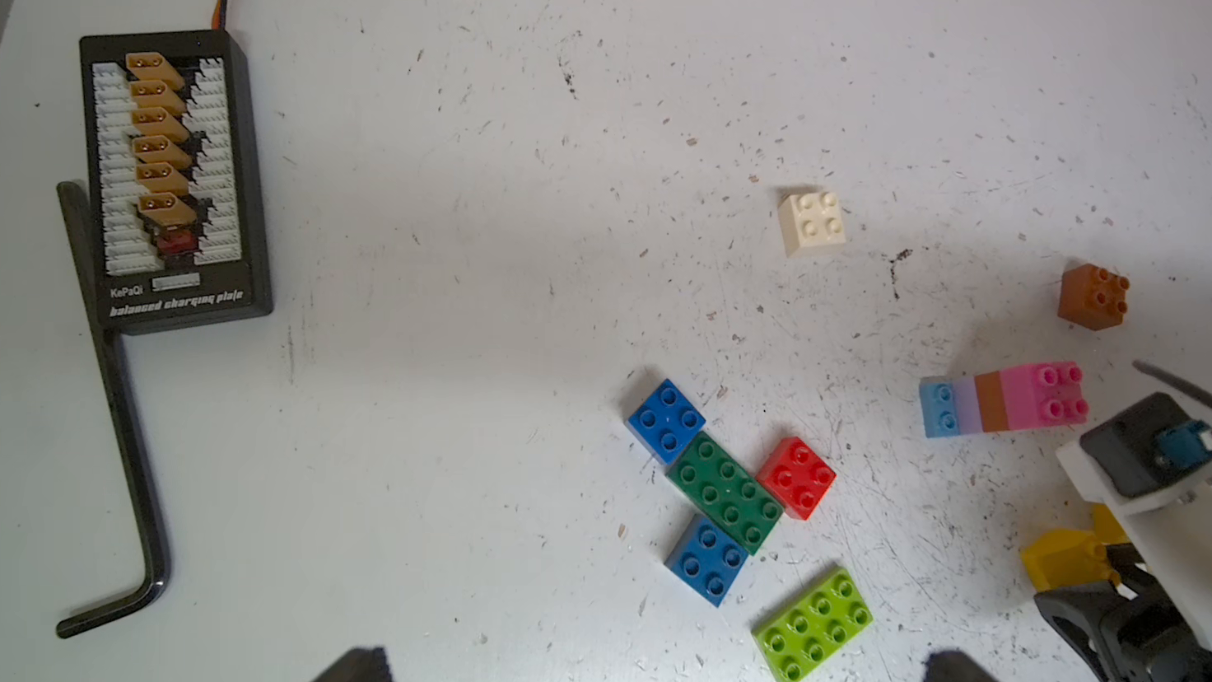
Q1. Set the gripper width for the blue square at (666, 419): how wide is it? No need to be exact.
A1. 3 centimeters

Q2. Before I do anything, I need to know how wide the red square at (796, 475) is. No need to be exact.
A2. 4 centimeters

Q3. What is the direct line distance between the red square at (796, 475) and the charging board at (166, 175)? No need to be exact.
A3. 35 centimeters

